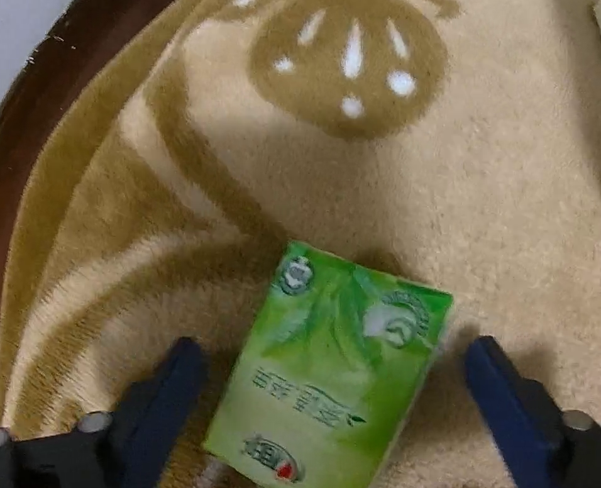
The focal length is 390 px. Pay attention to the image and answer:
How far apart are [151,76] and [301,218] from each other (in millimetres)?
99

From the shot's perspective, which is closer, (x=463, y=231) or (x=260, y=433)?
(x=260, y=433)

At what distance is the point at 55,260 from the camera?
151 mm

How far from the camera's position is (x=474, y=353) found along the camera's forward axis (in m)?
0.100

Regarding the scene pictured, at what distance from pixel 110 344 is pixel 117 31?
924mm

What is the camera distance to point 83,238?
5.88 inches

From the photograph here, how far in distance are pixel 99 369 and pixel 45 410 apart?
0.042 m

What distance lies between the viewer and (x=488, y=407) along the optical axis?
0.289ft

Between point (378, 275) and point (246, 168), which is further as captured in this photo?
point (246, 168)

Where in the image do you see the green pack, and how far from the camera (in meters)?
[330, 388], 0.096 meters

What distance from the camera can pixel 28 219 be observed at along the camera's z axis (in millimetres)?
219

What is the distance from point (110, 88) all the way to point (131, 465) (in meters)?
0.231

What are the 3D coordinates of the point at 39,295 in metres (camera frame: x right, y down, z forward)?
(-0.121, 0.024, 0.148)

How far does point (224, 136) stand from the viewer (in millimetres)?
149

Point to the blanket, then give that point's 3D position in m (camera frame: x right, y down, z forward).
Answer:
(468,205), at (0.060, -0.014, 0.129)

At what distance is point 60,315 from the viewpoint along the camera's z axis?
0.142 meters

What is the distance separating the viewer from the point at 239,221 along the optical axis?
140 millimetres

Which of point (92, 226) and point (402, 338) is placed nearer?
point (402, 338)

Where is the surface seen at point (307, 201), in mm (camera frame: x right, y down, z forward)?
(3, -15, 139)
